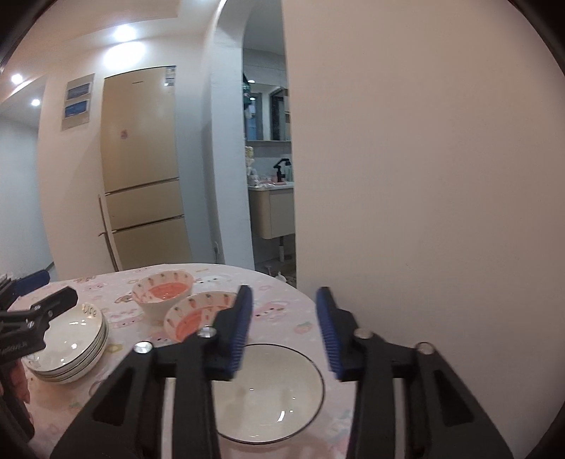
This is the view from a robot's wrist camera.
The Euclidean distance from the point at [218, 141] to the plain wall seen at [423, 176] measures 141 cm.
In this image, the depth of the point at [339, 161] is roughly 42 cm.
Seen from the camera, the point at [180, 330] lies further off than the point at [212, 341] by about 20 cm.
